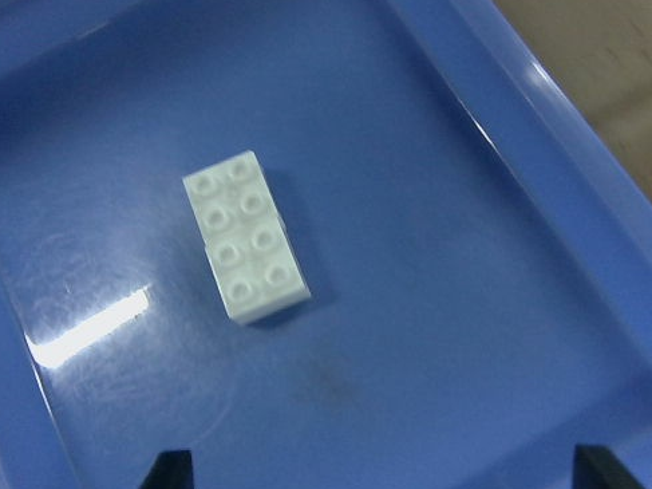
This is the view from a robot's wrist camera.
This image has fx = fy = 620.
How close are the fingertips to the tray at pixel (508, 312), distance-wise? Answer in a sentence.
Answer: The tray at pixel (508, 312) is 0.109 m away.
